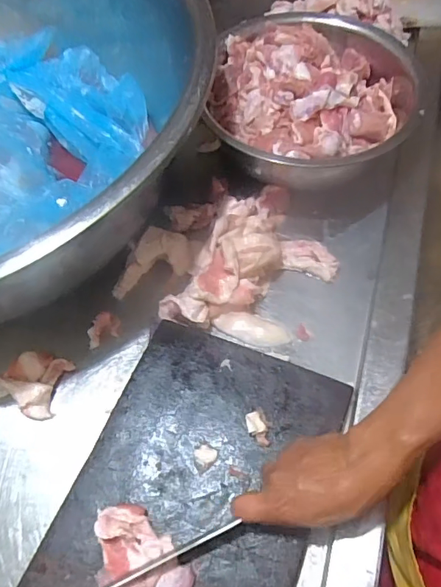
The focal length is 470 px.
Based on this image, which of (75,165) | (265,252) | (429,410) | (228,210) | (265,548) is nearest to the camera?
(429,410)

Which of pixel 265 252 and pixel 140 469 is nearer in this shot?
pixel 140 469

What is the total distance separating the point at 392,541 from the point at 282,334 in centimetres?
26.9

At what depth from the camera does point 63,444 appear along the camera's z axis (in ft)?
1.863

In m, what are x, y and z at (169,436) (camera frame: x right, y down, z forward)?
(-0.058, 0.163, 0.541)

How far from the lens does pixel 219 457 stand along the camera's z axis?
52.7 centimetres

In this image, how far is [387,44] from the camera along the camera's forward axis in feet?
2.479

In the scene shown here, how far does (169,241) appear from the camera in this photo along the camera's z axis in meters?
0.669

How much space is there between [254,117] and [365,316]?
0.332 m

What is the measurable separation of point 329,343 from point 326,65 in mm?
426

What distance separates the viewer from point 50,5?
2.761 ft

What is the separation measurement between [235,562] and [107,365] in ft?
0.901

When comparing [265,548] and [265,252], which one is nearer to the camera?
[265,548]

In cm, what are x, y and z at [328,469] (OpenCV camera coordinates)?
(9.7, 15.8, 42.5)

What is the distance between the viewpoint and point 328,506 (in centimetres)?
41.9

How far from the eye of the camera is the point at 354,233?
0.722m

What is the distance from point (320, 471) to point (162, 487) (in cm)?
18.4

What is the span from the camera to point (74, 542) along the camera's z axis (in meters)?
0.495

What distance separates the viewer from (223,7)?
107.1cm

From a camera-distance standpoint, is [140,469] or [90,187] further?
[90,187]

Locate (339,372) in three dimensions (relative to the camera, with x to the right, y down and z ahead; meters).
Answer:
(0.149, 0.099, 0.591)

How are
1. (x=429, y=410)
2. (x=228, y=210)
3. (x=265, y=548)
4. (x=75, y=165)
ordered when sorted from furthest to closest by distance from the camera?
(x=75, y=165), (x=228, y=210), (x=265, y=548), (x=429, y=410)

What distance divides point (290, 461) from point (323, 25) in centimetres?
70.3
